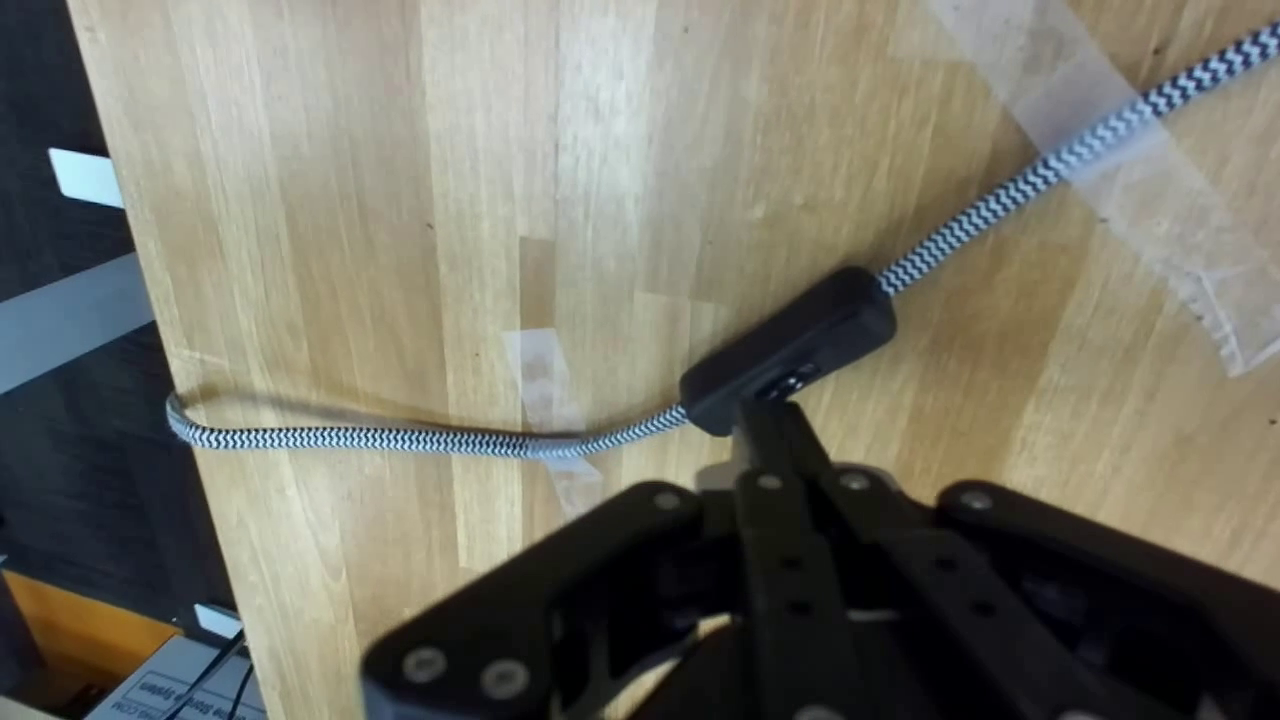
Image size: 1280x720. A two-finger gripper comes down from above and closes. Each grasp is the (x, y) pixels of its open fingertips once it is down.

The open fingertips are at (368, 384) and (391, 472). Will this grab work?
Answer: Yes

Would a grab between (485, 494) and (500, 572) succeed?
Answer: No

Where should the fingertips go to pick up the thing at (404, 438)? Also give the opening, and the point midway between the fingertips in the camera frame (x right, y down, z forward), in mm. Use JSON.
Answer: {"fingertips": [[394, 393], [421, 469]], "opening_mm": 30, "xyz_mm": [-77, 23, 244]}

